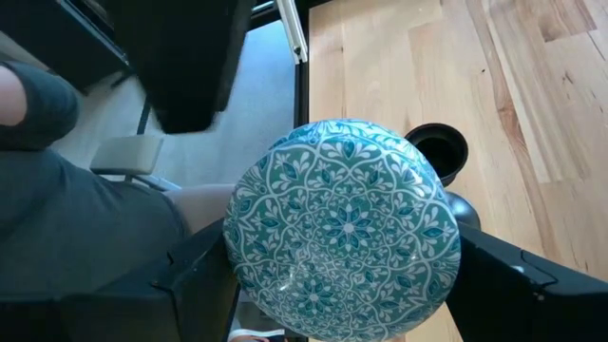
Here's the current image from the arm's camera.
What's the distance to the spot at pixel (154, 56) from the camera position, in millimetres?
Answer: It's about 61 millimetres away.
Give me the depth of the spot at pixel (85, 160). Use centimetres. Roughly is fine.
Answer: Maybe 218 centimetres.
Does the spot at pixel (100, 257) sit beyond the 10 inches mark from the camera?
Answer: Yes.
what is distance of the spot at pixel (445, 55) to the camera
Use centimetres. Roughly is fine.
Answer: Around 37 centimetres.
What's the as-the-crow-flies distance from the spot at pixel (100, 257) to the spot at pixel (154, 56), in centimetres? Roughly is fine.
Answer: Somewhere around 51 centimetres.
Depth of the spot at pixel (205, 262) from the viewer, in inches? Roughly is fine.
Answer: 3 inches.
